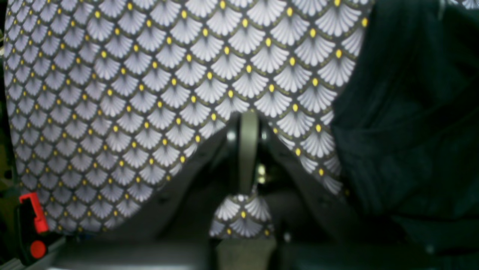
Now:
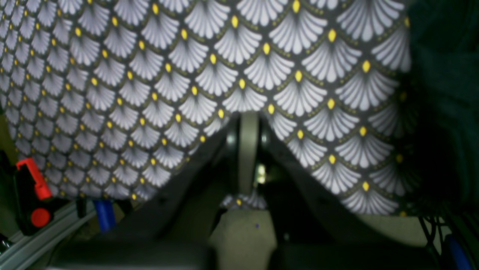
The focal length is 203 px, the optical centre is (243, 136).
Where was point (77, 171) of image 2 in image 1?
[80, 206]
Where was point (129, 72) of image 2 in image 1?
[146, 122]
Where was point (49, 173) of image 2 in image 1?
[50, 208]
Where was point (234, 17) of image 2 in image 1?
[230, 90]
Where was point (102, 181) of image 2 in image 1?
[103, 215]
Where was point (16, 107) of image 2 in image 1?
[30, 145]
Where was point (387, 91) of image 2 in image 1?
[334, 144]
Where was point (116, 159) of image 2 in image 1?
[122, 194]
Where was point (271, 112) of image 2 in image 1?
hidden
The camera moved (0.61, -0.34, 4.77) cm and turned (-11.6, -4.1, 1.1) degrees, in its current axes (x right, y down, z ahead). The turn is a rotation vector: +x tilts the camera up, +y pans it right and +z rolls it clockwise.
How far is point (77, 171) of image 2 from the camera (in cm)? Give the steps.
In image 1: (80, 206)
Lens distortion: small
Without the rotation = (80, 206) rotated by (11.6, 4.1, -1.1) degrees = (110, 163)
Shift in x = 110 - 77 = 33 px
Pixels from centre = 110 - 243 = -133 px
Depth = (focal length · move right - pixels from centre · move ahead) / shift = (203 · 0.61 - (-133) · 4.77) / 33 = (123.83 - (-634.41)) / 33 = 758.24 / 33 = 23.0 cm
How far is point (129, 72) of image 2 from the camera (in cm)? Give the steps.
In image 1: (146, 122)
Lens distortion: small
Without the rotation = (146, 122) rotated by (11.6, 4.1, -1.1) degrees = (160, 82)
Shift in x = 160 - 129 = 31 px
Pixels from centre = 160 - 243 = -83 px
Depth = (focal length · move right - pixels from centre · move ahead) / shift = (203 · 0.61 - (-83) · 4.77) / 31 = (123.83 - (-395.91)) / 31 = 519.74 / 31 = 16.8 cm
